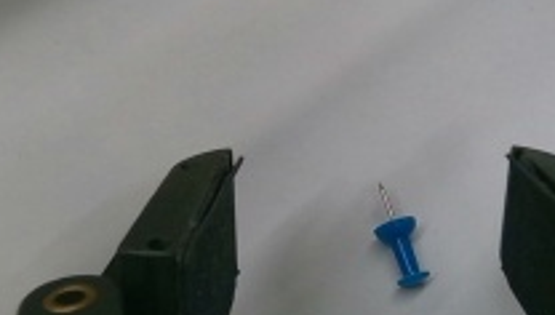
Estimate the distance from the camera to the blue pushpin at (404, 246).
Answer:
Around 11.7 cm.
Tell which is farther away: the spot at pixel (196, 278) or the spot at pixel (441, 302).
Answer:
The spot at pixel (441, 302).
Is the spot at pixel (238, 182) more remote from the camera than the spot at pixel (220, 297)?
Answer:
Yes.
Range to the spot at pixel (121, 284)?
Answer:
Around 6.9 cm.
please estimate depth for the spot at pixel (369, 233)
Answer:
Around 12.4 cm.
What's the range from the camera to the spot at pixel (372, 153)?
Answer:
Around 13.3 cm.
